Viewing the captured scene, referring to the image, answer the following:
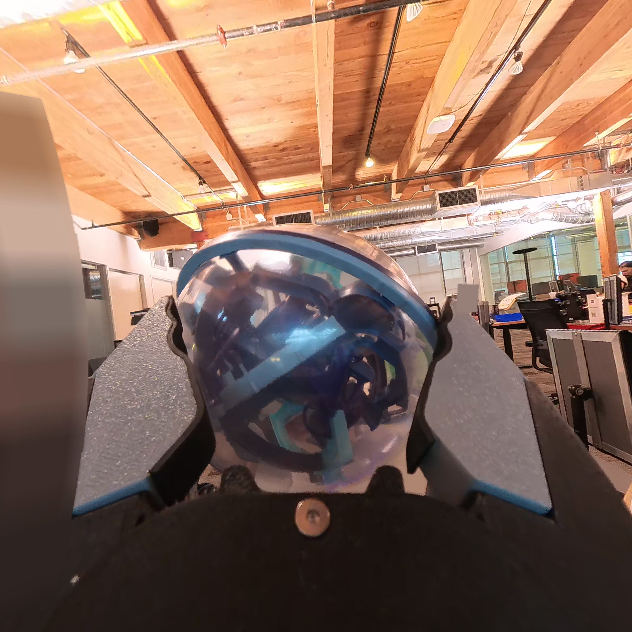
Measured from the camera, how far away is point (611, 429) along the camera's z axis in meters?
0.716

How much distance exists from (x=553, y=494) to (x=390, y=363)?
0.245 ft

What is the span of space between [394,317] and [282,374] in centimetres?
5.4

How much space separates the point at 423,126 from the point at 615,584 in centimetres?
435.0

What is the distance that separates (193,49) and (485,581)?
342.3cm

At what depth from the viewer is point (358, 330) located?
12.7 centimetres

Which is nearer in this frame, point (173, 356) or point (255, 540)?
point (255, 540)

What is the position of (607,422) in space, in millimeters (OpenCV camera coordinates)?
(707, 259, 723)

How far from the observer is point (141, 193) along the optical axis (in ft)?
12.655

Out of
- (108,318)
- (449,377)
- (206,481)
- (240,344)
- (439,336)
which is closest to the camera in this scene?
(449,377)

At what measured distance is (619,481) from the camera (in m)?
0.559

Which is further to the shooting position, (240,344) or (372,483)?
(240,344)

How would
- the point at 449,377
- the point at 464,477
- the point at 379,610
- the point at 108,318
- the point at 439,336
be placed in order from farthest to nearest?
the point at 108,318, the point at 439,336, the point at 449,377, the point at 464,477, the point at 379,610

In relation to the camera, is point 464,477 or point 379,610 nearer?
point 379,610

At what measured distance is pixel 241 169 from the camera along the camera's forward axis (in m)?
4.081

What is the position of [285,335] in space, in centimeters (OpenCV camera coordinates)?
(-1.4, 0.9, 12.9)

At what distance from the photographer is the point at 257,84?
2.851 m

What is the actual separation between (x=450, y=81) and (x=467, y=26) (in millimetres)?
409

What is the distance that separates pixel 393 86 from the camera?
10.333 feet

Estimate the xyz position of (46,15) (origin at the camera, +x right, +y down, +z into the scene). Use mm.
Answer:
(-1221, -1354, 1292)

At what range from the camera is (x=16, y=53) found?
2.164 meters

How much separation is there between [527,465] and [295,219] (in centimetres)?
512.8

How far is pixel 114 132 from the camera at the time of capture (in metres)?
3.213
